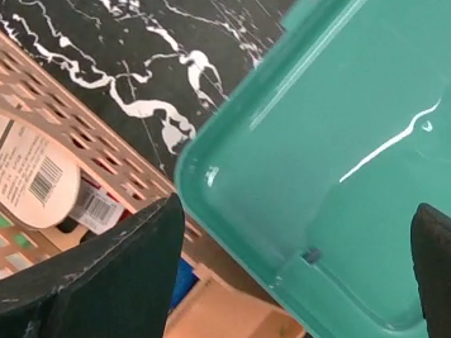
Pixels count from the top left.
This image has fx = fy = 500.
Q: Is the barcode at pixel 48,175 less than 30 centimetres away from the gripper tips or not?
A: Yes.
